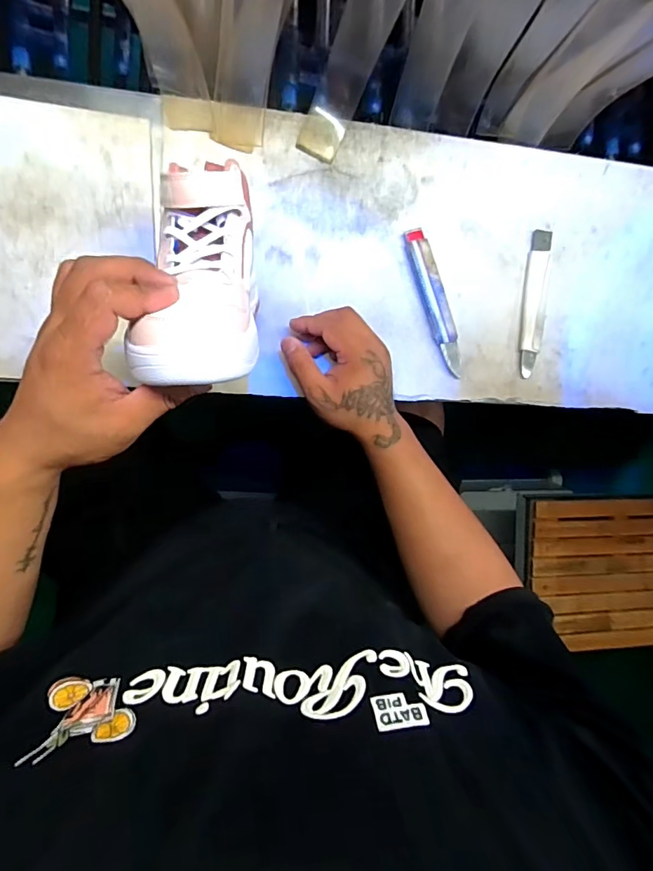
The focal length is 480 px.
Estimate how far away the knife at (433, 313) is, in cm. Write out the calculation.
Opposite edges: (412, 229), (459, 377)
True size across the line of sight ~ 17.5 cm
Apparent size = sqrt((459 - 412)**2 + (377 - 229)**2) = 155 px
Distance from the camera = focal length * true size / apparent size = 480 * 17.5 / 155 = 54.2 cm
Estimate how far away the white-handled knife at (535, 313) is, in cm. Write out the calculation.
Opposite edges: (540, 229), (527, 378)
True size across the line of sight ~ 17.6 cm
Apparent size = sqrt((540 - 527)**2 + (378 - 229)**2) = 150 px
Distance from the camera = focal length * true size / apparent size = 480 * 17.6 / 150 = 56.3 cm
